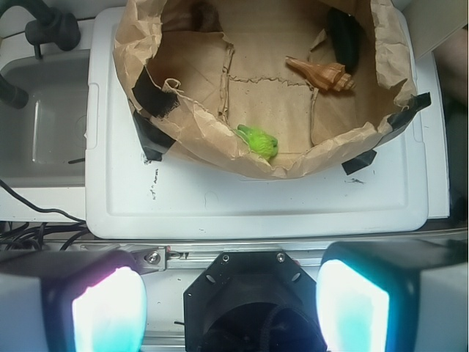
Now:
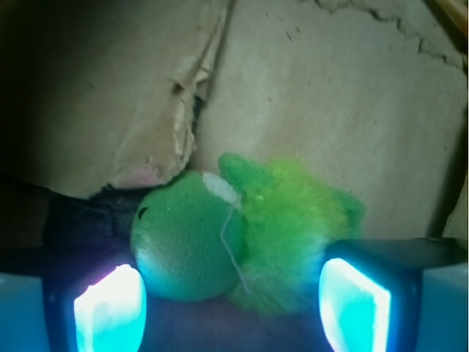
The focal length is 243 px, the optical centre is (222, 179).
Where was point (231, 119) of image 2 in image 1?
[235, 120]
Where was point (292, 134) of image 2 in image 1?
[254, 120]
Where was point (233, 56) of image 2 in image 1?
[231, 102]
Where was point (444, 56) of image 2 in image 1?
[298, 83]
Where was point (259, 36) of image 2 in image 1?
[237, 95]
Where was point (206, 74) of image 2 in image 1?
[226, 109]
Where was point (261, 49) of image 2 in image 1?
[239, 99]
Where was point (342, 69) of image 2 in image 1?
[264, 98]
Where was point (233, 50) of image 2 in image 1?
[231, 101]
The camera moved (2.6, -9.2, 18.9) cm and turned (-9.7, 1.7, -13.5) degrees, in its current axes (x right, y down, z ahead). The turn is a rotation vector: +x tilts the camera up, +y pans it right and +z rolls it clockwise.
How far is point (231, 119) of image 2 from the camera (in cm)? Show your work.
Same point in image 1: (235, 120)
Lens distortion: small
Corrected for the turn = (235, 120) rotated by (9.7, -1.7, 13.5) degrees = (248, 79)
Disparity in y = 79 - 119 = -40 px
Pixels from centre = 79 - 179 = -100 px
Depth = (focal length * move down - pixels from centre * move ahead) / disparity = (243 * (-9.2) - (-100) * 18.9) / (-40) = (-2235.6 - (-1890)) / (-40) = -345.6 / (-40) = 8.6 cm
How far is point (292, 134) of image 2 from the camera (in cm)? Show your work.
Same point in image 1: (254, 120)
Lens distortion: small
Corrected for the turn = (254, 120) rotated by (9.7, -1.7, 13.5) degrees = (267, 84)
Disparity in y = 84 - 134 = -50 px
Pixels from centre = 84 - 179 = -95 px
Depth = (focal length * move down - pixels from centre * move ahead) / disparity = (243 * (-9.2) - (-95) * 18.9) / (-50) = (-2235.6 - (-1795.5)) / (-50) = -440.1 / (-50) = 8.8 cm
